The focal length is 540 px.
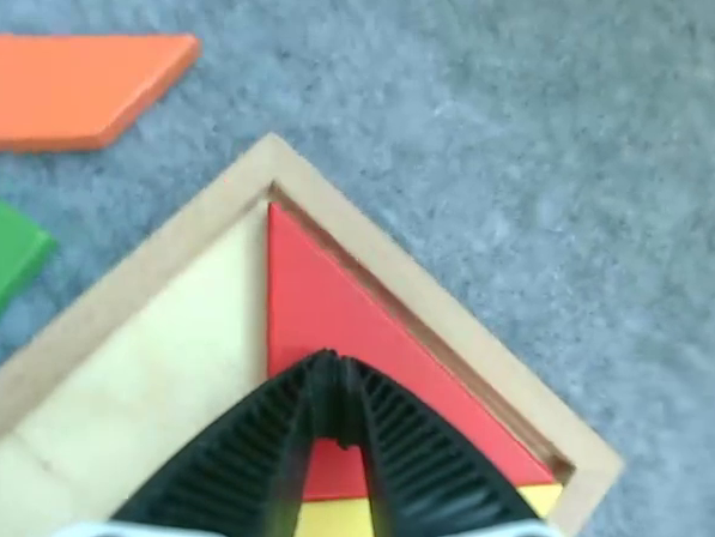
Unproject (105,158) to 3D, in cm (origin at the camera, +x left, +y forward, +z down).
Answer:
(6.0, 13.1, -2.6)

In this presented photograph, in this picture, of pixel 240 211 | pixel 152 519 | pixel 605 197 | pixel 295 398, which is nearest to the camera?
pixel 152 519

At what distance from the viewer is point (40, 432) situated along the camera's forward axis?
4.66 inches

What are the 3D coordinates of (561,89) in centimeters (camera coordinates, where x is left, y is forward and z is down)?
(-5.8, 15.2, -5.1)

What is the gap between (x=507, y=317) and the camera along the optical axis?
140 millimetres

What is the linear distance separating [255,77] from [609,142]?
0.323 feet

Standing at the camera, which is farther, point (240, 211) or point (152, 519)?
point (240, 211)

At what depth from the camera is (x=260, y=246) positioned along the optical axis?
13.0 centimetres

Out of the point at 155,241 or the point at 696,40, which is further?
the point at 696,40

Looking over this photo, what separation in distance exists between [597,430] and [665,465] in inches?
0.82

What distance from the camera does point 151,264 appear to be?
122mm

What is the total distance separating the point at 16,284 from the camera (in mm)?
119

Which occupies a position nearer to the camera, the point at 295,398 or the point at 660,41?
the point at 295,398

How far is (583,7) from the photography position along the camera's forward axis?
158 mm

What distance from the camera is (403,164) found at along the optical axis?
0.465 feet

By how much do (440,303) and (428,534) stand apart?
2.41 inches

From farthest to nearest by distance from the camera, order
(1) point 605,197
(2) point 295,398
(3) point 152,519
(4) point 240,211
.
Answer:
(1) point 605,197 > (4) point 240,211 > (2) point 295,398 > (3) point 152,519

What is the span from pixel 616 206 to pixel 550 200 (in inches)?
0.76

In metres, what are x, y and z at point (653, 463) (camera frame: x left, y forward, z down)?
(-0.077, 0.139, 0.051)

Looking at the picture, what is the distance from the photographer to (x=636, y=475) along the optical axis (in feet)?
0.452

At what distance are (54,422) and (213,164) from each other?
68 mm

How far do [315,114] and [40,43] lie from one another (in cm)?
6.4

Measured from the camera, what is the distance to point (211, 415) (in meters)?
0.124
